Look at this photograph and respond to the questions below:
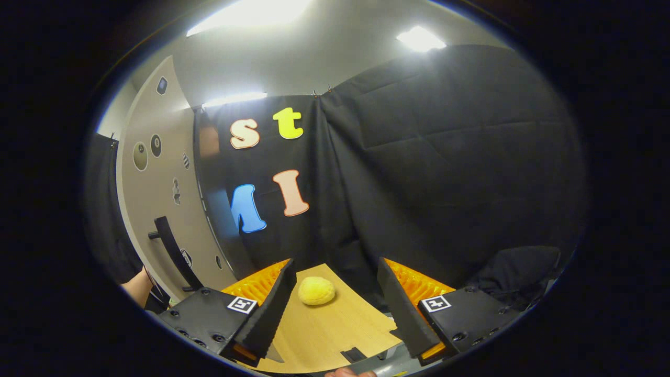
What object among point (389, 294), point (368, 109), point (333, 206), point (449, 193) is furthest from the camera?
point (333, 206)

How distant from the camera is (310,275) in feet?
2.631

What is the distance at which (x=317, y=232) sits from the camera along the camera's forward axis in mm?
999

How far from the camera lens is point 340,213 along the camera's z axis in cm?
98.2

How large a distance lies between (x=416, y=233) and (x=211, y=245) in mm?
799

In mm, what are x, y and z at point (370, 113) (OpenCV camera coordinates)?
(171, -450, 747)

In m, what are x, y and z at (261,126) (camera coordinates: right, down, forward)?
(-0.471, -0.471, 0.902)

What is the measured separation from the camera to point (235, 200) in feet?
2.633

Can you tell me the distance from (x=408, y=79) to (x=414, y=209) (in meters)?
0.673

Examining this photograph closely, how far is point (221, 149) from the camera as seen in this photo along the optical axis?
772 mm

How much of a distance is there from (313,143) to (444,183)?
2.647 feet

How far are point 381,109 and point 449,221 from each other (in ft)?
2.139

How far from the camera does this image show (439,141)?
0.529 metres

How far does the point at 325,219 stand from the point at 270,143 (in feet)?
2.071

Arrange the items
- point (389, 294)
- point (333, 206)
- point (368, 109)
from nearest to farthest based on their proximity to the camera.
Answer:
1. point (389, 294)
2. point (368, 109)
3. point (333, 206)

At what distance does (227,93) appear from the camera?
0.790 m

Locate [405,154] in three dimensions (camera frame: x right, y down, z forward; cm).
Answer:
(29.8, -18.7, 66.2)

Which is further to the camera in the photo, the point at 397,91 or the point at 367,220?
the point at 367,220

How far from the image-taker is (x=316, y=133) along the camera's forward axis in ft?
3.400

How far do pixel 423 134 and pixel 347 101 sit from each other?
535mm

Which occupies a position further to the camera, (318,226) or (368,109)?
(318,226)

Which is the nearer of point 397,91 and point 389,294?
point 389,294

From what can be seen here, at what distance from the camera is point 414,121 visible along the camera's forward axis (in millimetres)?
585
